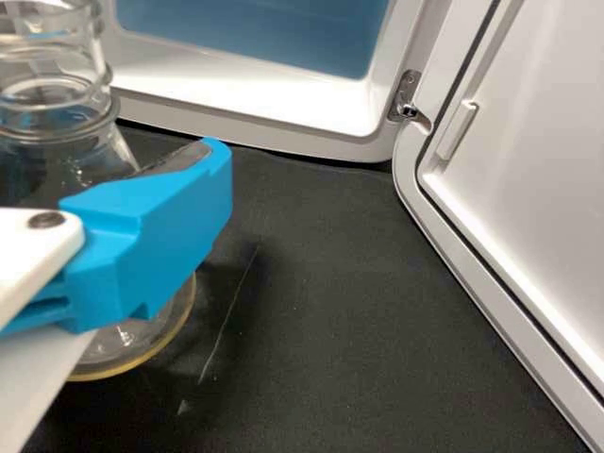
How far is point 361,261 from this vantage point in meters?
0.24

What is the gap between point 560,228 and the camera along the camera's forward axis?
183 mm

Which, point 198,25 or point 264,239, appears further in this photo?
point 198,25

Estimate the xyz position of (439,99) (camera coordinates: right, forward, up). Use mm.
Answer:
(80, 234, 72)

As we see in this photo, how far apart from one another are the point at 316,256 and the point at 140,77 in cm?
17.8

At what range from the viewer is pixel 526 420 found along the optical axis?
184 millimetres

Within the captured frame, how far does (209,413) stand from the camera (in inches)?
6.49

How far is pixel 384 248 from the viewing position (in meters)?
0.25

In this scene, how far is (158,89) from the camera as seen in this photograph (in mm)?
282

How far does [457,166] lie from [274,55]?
0.623ft

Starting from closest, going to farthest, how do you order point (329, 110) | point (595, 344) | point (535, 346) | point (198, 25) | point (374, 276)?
point (595, 344) → point (535, 346) → point (374, 276) → point (329, 110) → point (198, 25)

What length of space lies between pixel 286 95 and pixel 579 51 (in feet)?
0.61

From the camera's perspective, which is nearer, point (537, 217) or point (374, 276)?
point (537, 217)

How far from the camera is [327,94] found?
316 millimetres

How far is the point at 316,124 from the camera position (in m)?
0.29

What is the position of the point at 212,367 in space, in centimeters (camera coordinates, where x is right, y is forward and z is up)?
(-3.7, 17.9, -6.1)

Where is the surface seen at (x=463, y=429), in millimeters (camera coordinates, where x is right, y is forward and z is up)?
(71, 177, -86)

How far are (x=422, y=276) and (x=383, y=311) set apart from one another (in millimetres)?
38

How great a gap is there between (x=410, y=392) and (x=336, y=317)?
0.05m

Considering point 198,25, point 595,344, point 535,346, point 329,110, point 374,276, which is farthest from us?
point 198,25

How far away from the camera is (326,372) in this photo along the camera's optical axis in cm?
18.5

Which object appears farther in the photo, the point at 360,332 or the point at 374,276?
the point at 374,276

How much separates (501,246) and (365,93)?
167 mm
